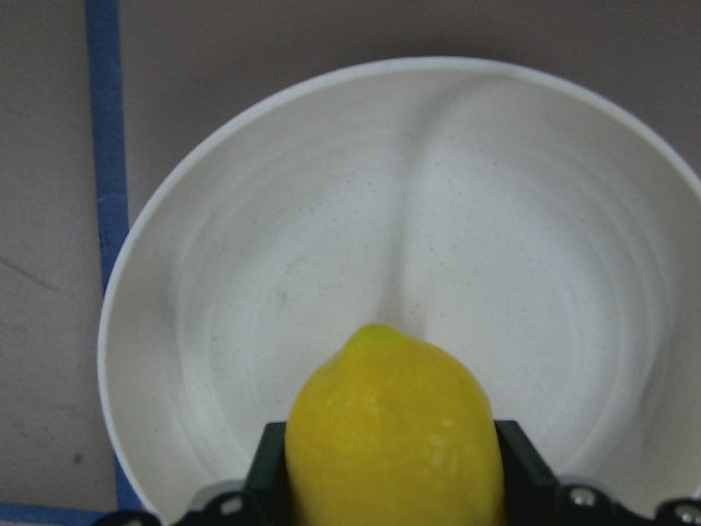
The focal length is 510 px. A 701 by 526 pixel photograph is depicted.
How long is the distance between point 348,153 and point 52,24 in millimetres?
95

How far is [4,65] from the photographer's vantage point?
153 mm

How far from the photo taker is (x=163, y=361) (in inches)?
6.66

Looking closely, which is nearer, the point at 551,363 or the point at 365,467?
the point at 365,467

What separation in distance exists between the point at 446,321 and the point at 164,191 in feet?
0.321

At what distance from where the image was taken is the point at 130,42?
150mm

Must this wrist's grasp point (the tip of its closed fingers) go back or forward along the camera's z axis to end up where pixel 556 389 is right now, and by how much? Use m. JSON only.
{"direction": "forward", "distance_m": 0.020}

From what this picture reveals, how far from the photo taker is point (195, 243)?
0.515 ft

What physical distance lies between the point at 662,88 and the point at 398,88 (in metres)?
0.083

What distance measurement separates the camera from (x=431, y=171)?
15.5 centimetres

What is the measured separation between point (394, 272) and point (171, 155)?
0.080 metres

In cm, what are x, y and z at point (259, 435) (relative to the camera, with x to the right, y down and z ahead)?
(-3.4, 6.3, 18.5)

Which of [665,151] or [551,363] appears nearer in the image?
[665,151]

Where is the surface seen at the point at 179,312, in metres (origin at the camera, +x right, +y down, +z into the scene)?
(-0.057, 0.016, 0.167)

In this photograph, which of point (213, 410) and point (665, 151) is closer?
point (665, 151)

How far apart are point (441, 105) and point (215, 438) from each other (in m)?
0.136

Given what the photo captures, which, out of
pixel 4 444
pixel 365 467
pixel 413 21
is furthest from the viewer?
pixel 4 444

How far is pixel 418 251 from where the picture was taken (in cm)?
16.5

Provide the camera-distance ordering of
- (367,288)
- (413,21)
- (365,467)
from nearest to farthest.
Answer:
1. (365,467)
2. (413,21)
3. (367,288)

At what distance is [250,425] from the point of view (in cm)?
18.4

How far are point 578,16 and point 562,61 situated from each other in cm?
1.3

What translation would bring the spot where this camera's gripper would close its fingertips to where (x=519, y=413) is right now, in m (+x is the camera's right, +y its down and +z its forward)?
(0.048, -0.003, 0.023)

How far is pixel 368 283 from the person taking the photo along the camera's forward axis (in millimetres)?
168

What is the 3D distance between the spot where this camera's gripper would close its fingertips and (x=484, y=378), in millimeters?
43

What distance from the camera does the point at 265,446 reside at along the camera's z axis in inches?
5.41

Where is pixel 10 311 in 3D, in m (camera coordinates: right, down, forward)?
(-0.120, 0.017, 0.178)

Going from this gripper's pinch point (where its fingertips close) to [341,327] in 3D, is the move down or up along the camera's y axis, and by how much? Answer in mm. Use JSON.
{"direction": "up", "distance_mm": 36}
